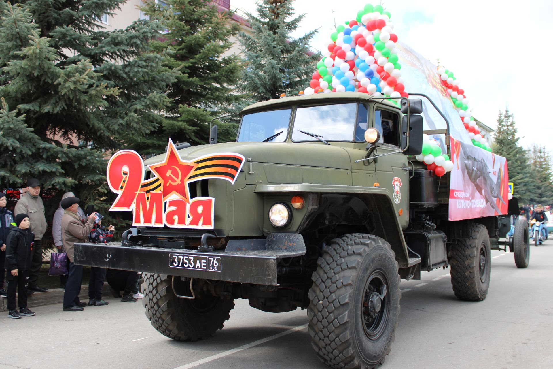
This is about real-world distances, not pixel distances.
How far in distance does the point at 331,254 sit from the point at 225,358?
1562 mm

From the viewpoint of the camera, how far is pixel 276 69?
14.5m

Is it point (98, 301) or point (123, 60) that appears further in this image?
point (123, 60)

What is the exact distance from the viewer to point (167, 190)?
13.4ft

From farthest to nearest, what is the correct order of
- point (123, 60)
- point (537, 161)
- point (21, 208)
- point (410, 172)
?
point (537, 161) → point (123, 60) → point (21, 208) → point (410, 172)

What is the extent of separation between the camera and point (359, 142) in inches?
207

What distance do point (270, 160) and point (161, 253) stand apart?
1.26 m

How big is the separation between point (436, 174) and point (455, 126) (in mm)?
2665

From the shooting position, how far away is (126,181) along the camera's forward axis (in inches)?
171

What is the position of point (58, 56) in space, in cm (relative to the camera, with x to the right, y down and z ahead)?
(-401, -235, 852)

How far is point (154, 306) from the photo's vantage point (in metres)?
4.89

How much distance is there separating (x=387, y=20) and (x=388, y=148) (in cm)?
313

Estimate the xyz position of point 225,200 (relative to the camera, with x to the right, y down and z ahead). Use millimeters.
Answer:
(-429, 133, 3943)

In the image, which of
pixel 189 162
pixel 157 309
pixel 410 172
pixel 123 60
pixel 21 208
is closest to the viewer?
pixel 189 162

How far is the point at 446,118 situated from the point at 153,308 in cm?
539

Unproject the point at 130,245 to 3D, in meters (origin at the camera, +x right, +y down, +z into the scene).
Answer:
(-1.41, 0.58, 4.48)

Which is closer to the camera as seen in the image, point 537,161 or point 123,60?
point 123,60

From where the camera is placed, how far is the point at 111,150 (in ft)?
33.0

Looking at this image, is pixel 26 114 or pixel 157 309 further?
pixel 26 114

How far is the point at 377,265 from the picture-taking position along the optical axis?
14.3 feet

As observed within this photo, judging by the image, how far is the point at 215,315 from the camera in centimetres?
538

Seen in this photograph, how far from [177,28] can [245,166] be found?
1020 centimetres

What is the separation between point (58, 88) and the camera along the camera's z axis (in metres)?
8.48
